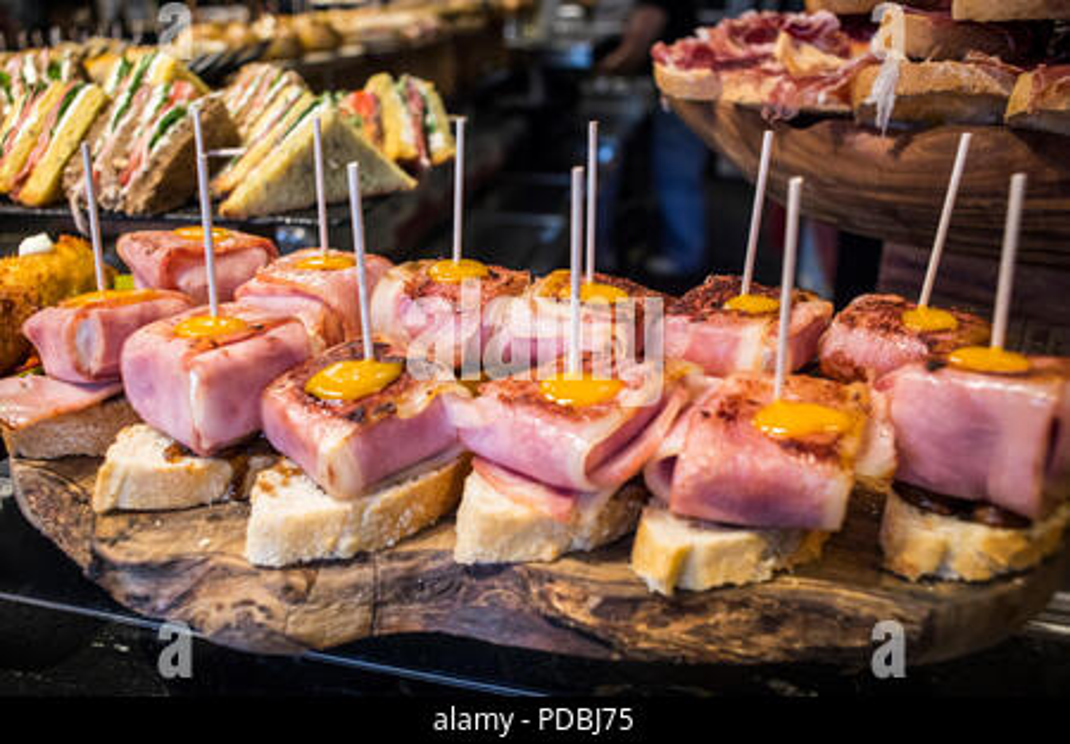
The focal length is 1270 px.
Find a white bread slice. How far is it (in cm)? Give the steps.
Pixel: (350, 521)
Edges: (246, 533), (460, 488)
Apparent size = sqrt((460 - 246)^2 + (533 - 488)^2) = 219 px
Real size: about 6.4 cm
Depth = focal length * real size / apparent size = 1270 * 6.4 / 219 = 37.1 cm
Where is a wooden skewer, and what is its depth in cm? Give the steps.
Pixel: (788, 279)
Edges: (778, 398), (795, 177)
Apparent size = sqrt((795 - 778)^2 + (398 - 177)^2) = 222 px
Real size: about 5.9 cm
Depth = focal length * real size / apparent size = 1270 * 5.9 / 222 = 33.8 cm
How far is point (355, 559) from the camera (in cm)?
37.1
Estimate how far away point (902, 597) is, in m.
0.340
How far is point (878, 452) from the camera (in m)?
0.355
